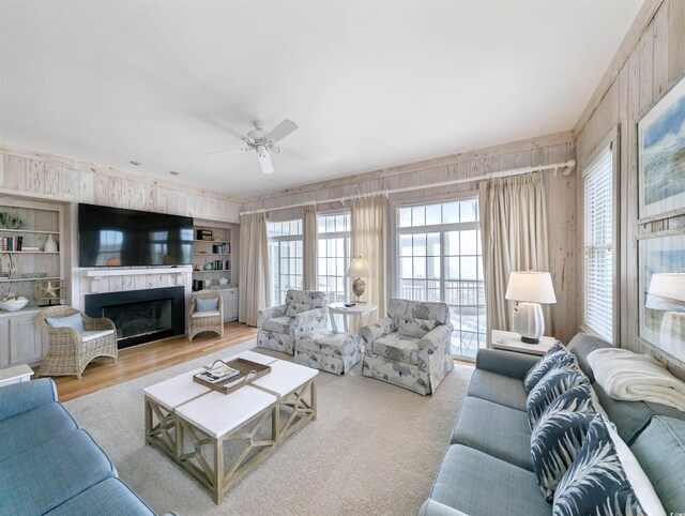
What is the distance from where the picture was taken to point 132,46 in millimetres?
1748

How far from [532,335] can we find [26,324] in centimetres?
580

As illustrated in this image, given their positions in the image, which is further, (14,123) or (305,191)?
(305,191)

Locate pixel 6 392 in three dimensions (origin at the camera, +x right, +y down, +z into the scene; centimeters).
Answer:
(-209, 84, 169)

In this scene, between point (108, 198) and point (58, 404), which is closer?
point (58, 404)

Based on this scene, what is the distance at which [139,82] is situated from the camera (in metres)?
2.10

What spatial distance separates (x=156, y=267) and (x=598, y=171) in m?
5.94

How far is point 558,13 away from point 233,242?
6059 millimetres

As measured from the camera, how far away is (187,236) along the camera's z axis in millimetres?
4949

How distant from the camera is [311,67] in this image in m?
1.96

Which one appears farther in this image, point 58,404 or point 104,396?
point 104,396

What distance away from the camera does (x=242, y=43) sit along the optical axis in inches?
68.2

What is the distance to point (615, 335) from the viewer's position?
6.32ft

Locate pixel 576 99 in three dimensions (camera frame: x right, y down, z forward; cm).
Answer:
(206, -140, 239)

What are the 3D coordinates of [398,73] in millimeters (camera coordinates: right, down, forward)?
(419, -1378, 2029)

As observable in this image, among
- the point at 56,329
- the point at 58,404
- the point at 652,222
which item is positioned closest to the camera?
the point at 652,222

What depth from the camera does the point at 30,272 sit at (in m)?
3.73

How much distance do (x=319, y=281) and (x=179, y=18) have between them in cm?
390

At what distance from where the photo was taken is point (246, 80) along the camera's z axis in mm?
2086

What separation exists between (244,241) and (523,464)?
562cm

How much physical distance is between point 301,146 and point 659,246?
10.4 feet

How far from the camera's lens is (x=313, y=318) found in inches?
155

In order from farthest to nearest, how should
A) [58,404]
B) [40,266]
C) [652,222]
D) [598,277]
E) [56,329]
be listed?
1. [40,266]
2. [56,329]
3. [598,277]
4. [58,404]
5. [652,222]
